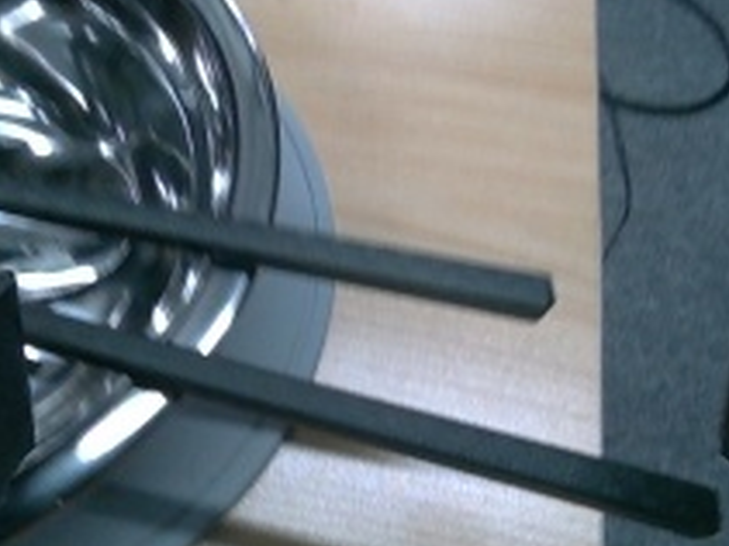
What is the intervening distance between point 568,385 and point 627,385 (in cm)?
76.7

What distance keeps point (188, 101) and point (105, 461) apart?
7.2 cm

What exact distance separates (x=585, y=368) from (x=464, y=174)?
5.4cm

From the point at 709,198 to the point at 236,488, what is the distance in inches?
39.33

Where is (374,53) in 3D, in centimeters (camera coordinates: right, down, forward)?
(0.2, -5.8, 20.0)

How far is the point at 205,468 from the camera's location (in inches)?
5.70

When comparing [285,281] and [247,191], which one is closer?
[247,191]

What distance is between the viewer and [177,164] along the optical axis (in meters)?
0.15

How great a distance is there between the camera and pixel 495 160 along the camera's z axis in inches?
7.51

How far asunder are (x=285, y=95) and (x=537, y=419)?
0.10 m

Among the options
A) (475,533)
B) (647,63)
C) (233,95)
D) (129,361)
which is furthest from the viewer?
(647,63)

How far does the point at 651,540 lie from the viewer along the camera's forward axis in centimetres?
80.7

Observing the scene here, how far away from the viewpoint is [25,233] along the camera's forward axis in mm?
144

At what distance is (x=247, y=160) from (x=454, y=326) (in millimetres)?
69

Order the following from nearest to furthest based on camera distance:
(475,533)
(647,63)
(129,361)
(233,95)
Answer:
1. (129,361)
2. (233,95)
3. (475,533)
4. (647,63)

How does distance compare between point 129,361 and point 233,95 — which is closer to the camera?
point 129,361

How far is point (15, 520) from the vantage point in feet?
0.29

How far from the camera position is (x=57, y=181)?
5.93 inches

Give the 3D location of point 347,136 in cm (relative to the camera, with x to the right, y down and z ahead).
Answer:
(-0.5, -3.4, 18.7)

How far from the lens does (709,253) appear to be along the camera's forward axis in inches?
38.42

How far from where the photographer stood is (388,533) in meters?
0.15

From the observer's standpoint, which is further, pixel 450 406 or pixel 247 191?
pixel 450 406

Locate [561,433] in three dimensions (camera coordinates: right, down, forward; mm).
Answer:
(41, 34, 162)
